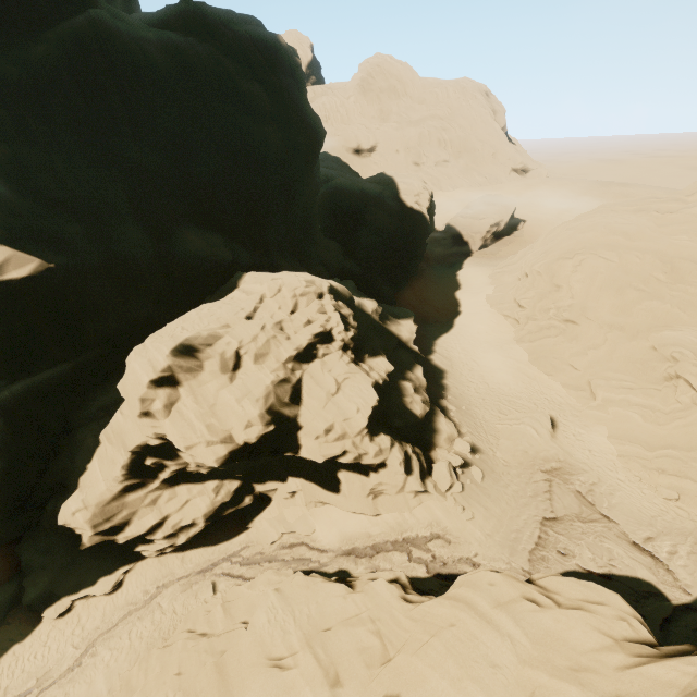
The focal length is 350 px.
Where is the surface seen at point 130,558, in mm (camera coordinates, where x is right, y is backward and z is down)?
(-11268, -17984, 10819)

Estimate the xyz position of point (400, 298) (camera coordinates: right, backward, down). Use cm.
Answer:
(584, -3934, -559)

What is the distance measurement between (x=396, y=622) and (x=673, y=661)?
18.5 ft

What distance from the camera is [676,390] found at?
21141mm

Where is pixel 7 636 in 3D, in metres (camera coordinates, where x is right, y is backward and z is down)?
(-15.65, -15.98, 13.21)

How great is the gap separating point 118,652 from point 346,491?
39.7 feet

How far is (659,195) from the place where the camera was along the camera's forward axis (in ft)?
89.2

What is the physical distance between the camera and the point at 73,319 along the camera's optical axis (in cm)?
1809

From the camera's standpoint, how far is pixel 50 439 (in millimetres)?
17188

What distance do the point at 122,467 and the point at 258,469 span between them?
657 cm

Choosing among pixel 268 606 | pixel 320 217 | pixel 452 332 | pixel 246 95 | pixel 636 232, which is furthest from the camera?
pixel 320 217

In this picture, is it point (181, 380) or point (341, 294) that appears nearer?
point (181, 380)

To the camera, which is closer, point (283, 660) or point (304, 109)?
point (283, 660)

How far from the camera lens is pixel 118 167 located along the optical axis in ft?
76.2

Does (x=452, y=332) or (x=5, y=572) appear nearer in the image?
(x=5, y=572)

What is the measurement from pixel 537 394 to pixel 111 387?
29.2 metres

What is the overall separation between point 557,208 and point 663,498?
49715 millimetres

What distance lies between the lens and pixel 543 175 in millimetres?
68688

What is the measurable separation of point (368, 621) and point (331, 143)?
8456 cm

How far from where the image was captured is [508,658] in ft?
22.0

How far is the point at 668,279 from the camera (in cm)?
2320

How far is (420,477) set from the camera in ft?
60.9

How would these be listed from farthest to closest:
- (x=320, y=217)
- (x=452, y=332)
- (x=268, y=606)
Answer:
(x=320, y=217) > (x=452, y=332) > (x=268, y=606)
